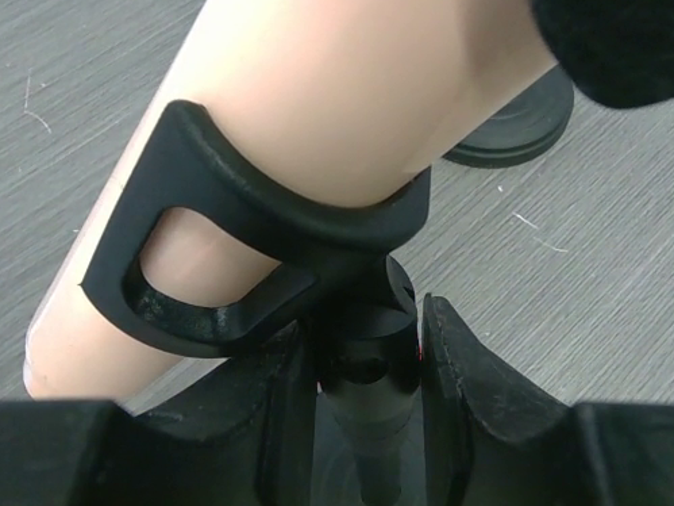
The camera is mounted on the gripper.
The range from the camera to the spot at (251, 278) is 9.3 cm.
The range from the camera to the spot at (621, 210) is 33.0 cm.
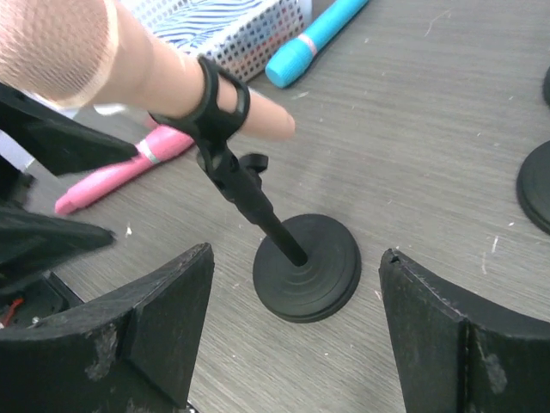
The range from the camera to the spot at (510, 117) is 37.0 cm.
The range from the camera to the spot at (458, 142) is 37.9 cm.
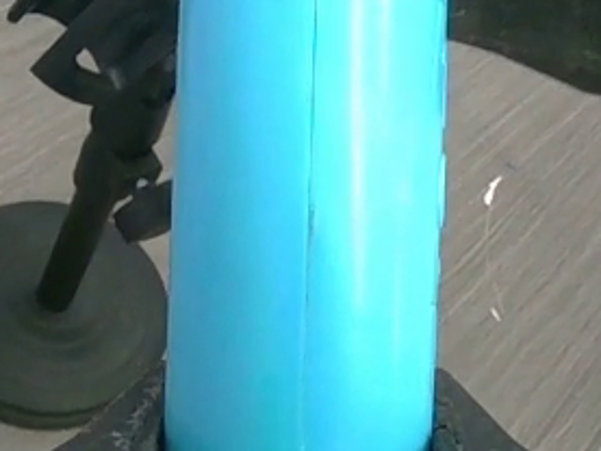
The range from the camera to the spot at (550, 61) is 18.4 cm.
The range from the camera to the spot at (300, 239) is 10.1 cm.
